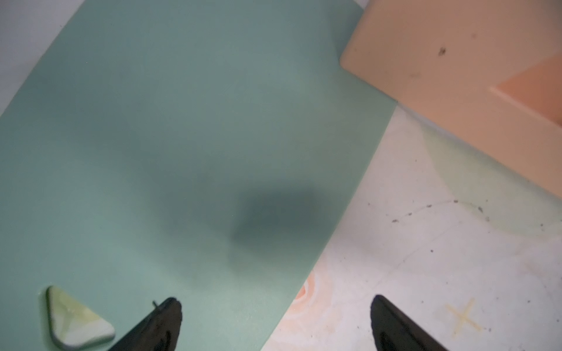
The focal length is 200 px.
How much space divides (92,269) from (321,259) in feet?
0.544

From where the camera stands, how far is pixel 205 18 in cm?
14.9

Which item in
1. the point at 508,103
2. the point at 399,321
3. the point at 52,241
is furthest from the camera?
the point at 52,241

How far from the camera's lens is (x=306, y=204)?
0.148 metres

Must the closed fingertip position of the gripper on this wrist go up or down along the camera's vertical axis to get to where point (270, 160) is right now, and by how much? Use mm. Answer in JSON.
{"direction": "up", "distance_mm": 64}

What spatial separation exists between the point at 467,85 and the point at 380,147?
0.185 feet

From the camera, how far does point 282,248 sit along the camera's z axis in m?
0.146

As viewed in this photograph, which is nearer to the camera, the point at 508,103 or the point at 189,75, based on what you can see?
the point at 508,103

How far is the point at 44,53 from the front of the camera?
0.472ft

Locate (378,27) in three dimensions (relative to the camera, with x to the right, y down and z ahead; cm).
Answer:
(5.4, -7.6, 10.4)

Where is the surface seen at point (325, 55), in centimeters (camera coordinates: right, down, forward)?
(3.7, -9.0, 15.1)

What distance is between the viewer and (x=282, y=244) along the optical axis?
0.146 meters

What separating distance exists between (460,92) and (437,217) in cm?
8.5

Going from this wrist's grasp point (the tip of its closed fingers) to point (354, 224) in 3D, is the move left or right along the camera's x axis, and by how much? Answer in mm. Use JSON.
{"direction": "right", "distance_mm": 58}

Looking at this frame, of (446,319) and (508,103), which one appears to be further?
(446,319)

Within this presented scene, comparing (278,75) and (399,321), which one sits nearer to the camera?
(399,321)

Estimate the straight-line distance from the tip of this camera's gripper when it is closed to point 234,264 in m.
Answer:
0.059

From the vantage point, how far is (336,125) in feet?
0.492

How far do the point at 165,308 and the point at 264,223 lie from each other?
0.254 ft

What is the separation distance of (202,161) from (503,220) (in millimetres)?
235

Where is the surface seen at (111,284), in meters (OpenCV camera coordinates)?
(-0.119, 0.070, 0.141)

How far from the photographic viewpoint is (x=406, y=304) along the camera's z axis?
0.148 m

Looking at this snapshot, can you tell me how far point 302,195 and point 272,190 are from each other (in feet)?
0.074

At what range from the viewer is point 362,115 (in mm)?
151

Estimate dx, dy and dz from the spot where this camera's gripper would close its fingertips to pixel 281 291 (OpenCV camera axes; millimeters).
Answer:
(3, 27, 50)

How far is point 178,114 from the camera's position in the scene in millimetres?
146

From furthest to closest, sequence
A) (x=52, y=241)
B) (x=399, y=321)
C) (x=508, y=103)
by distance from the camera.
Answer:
(x=52, y=241) > (x=508, y=103) > (x=399, y=321)
